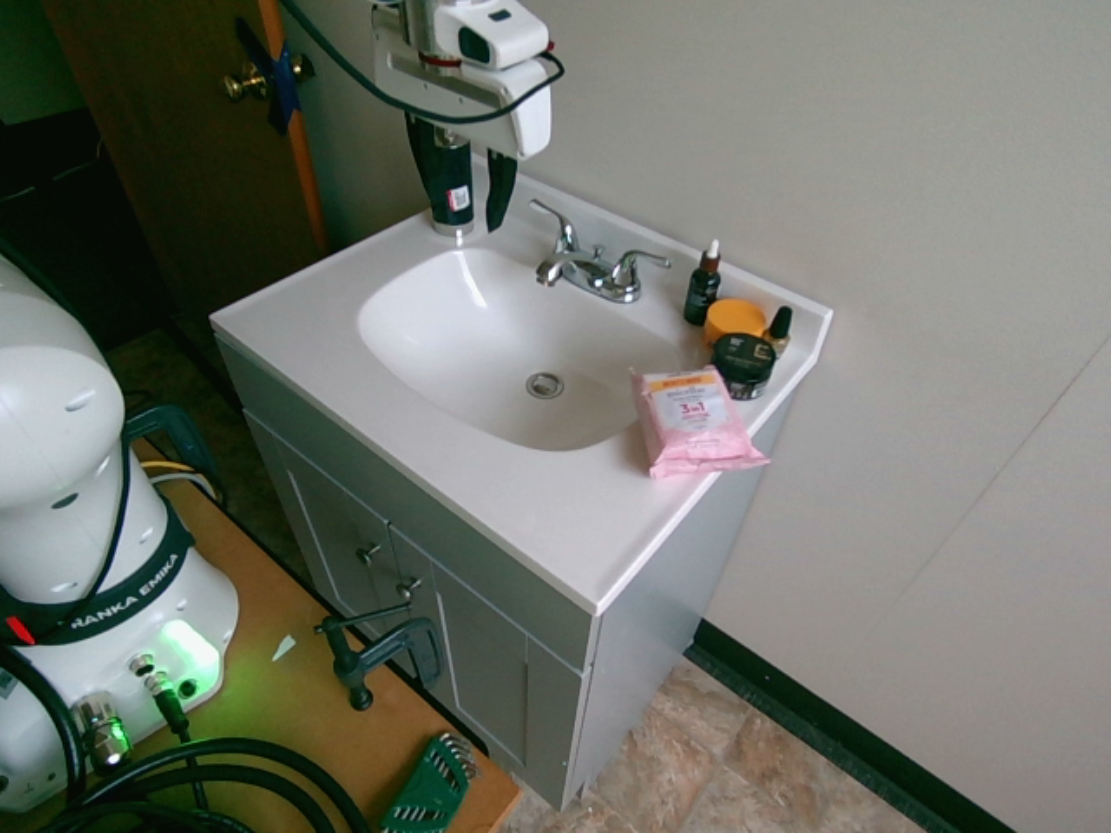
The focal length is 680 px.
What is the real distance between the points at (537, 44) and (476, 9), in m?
0.055
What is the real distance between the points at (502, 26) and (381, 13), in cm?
16.1
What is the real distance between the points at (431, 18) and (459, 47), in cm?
3.0
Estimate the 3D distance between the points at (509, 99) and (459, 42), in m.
0.059
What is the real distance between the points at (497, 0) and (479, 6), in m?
0.019
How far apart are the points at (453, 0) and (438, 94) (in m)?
0.096
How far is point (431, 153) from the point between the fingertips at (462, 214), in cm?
6.7
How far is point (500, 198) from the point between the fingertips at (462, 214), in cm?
6.7
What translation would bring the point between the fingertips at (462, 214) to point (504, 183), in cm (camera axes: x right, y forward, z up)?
4.9, -6.3, 1.2
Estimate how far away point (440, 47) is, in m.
0.569
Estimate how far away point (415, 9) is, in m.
0.557
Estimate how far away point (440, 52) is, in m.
0.585
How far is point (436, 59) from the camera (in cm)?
59.0
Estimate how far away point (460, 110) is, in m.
0.622
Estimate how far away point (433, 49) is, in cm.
58.8
